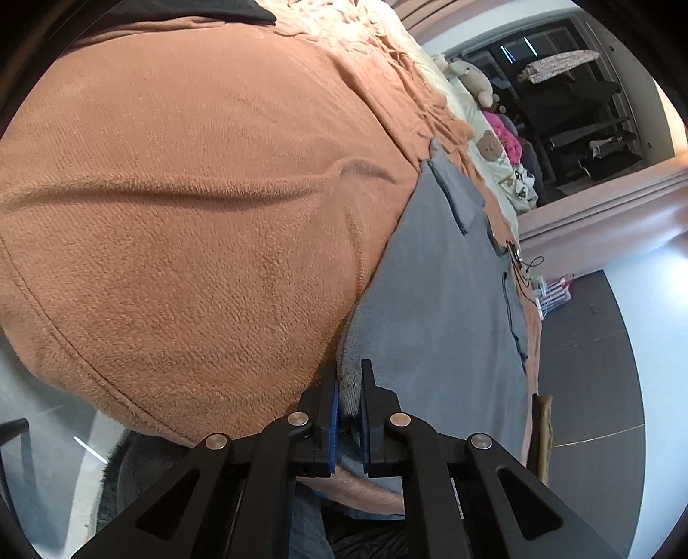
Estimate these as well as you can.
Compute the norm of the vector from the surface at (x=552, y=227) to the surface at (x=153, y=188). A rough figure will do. approximately 1971 mm
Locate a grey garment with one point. (x=443, y=301)
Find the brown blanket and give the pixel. (x=194, y=194)
